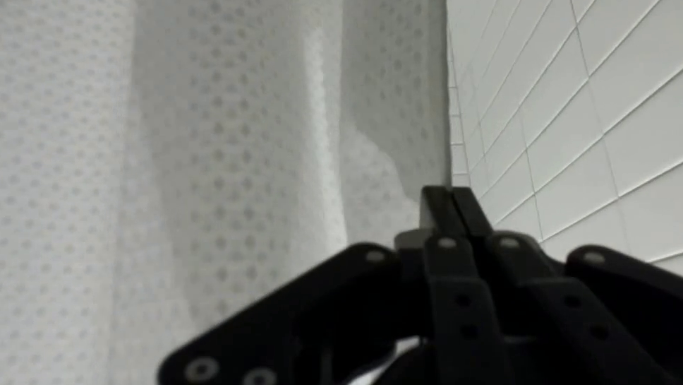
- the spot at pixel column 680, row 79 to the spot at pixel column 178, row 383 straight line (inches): 20
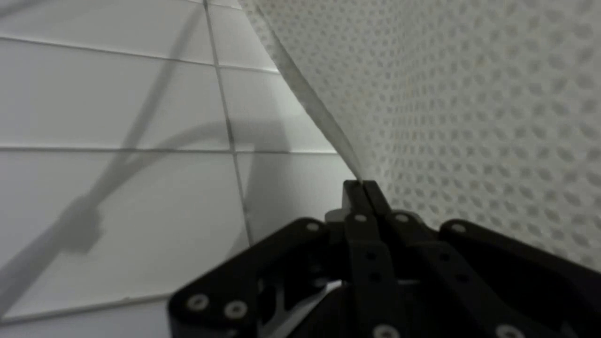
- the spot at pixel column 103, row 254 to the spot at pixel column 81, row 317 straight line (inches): 1
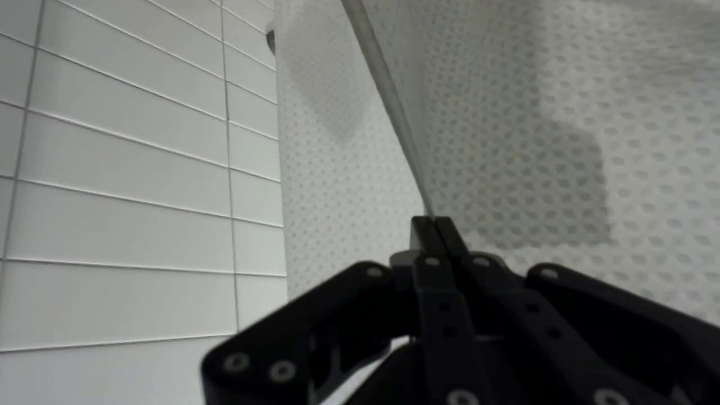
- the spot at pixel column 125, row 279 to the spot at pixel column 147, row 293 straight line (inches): 1
